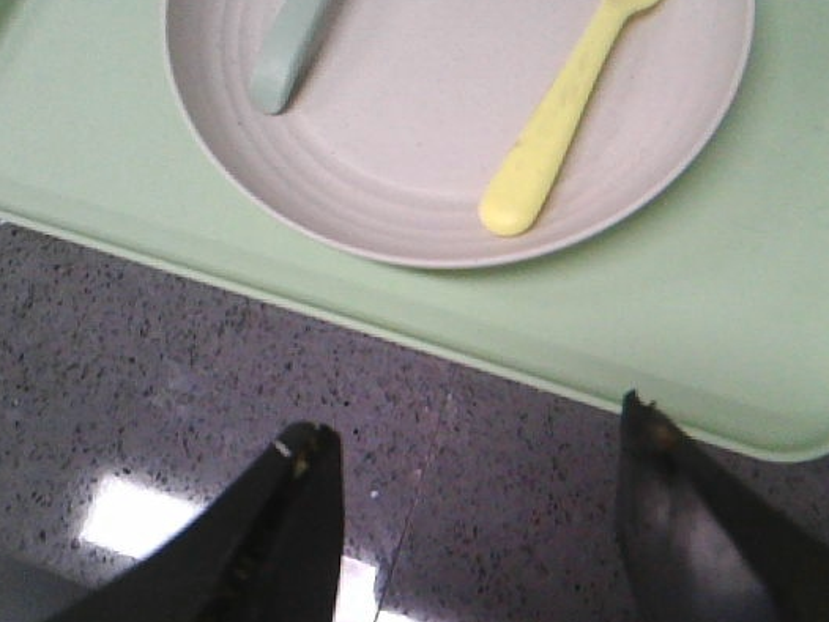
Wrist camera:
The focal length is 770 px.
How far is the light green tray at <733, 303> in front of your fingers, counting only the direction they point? 6.4 inches
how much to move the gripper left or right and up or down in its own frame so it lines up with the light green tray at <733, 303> right by 3.8 inches and down by 1.7 inches
